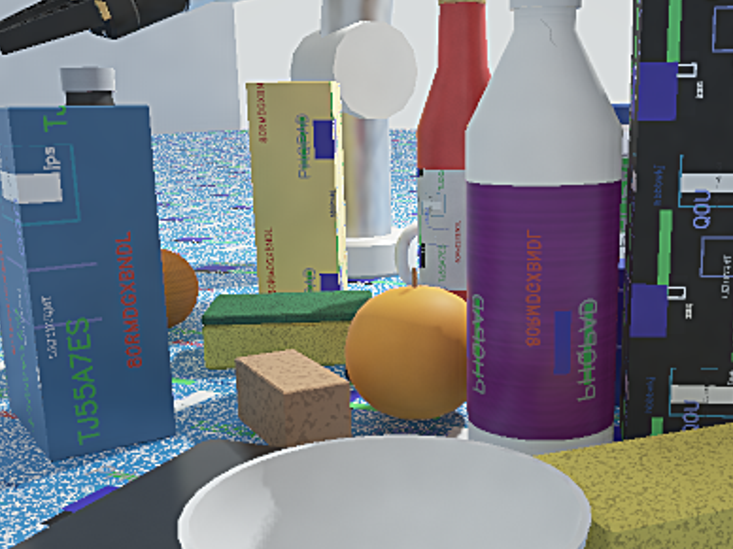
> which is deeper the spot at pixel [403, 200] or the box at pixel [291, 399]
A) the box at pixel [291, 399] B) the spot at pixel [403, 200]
B)
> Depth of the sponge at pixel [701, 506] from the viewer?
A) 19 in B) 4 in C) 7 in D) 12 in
D)
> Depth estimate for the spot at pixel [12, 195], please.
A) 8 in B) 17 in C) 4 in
B)
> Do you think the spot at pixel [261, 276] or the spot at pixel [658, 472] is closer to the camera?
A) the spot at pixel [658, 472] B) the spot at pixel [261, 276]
A)
